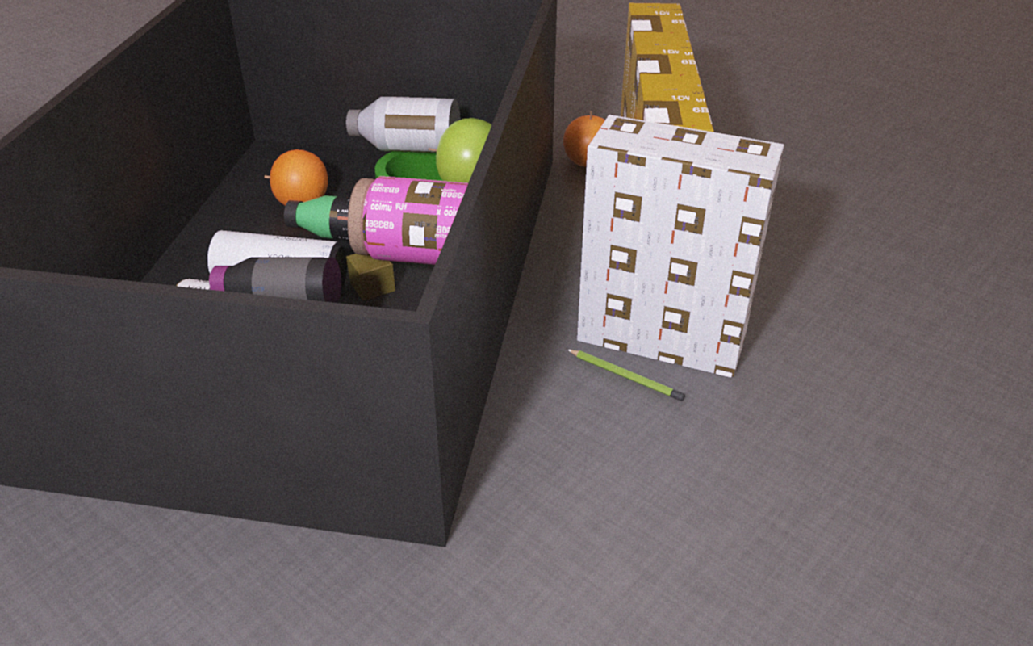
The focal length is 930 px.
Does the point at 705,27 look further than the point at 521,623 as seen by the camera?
Yes

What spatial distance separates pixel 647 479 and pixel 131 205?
0.581m

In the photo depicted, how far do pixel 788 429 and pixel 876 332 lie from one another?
0.177 m

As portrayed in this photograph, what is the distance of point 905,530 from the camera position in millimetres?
722

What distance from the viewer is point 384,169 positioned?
1.052 m

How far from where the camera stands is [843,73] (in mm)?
1377

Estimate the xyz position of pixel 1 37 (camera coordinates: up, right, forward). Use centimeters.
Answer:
(45.5, -82.2, 147.9)

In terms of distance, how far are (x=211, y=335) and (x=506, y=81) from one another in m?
0.602

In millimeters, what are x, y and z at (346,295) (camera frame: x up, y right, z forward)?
(28, -174, 949)

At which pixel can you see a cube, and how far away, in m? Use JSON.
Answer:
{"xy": [370, 276], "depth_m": 0.928}

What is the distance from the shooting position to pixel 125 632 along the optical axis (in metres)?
0.652

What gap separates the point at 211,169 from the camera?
1097 millimetres

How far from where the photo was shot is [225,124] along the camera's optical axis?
112.0 centimetres

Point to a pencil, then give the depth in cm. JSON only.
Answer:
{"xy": [629, 375], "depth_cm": 85.1}

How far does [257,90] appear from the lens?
1162 mm

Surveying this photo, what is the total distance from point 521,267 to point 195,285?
328 millimetres

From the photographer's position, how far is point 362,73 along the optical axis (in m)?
1.123

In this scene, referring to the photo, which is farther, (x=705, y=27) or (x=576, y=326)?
(x=705, y=27)

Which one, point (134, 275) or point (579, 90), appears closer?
point (134, 275)
